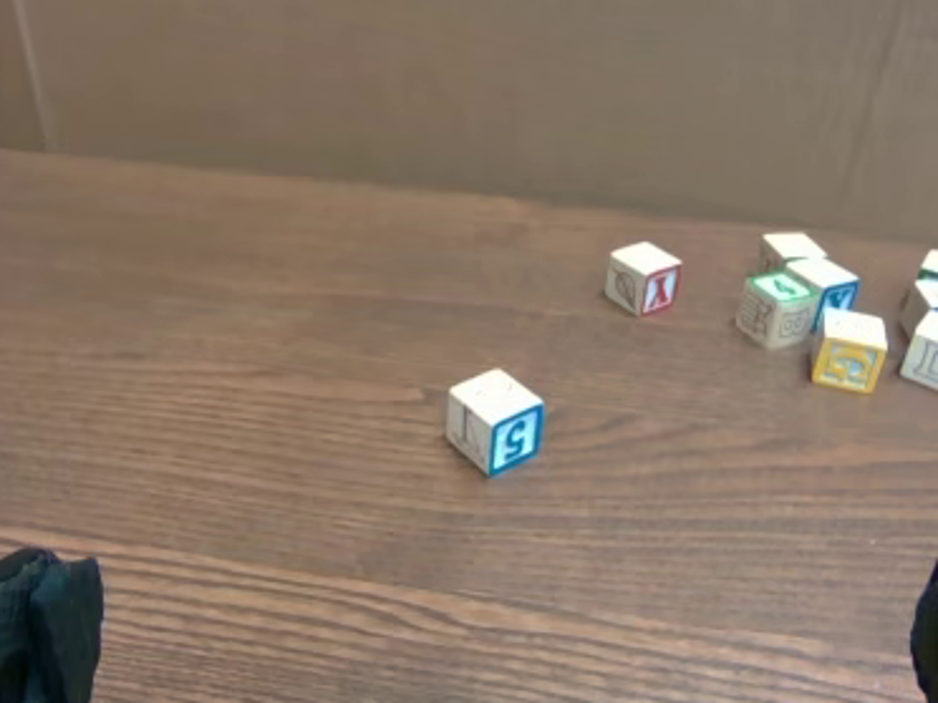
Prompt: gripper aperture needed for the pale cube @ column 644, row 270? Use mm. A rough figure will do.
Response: Around 40 mm across.

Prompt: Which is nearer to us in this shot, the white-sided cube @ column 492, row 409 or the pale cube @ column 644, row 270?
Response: The white-sided cube sits closer.

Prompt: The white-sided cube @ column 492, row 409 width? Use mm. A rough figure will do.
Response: Approximately 45 mm.

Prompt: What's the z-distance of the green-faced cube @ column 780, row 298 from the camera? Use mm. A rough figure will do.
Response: Somewhere near 443 mm.

